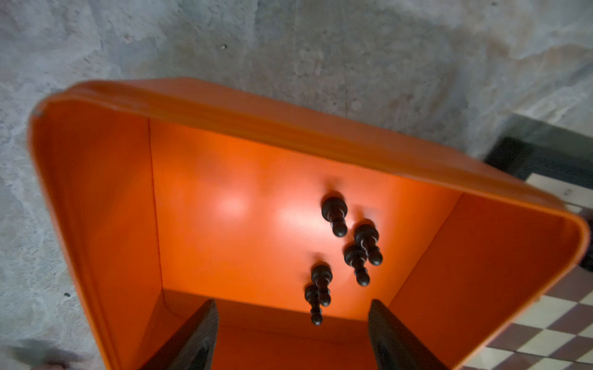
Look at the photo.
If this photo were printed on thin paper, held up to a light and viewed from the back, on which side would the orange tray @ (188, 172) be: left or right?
Right.
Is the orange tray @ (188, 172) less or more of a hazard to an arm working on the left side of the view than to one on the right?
More.
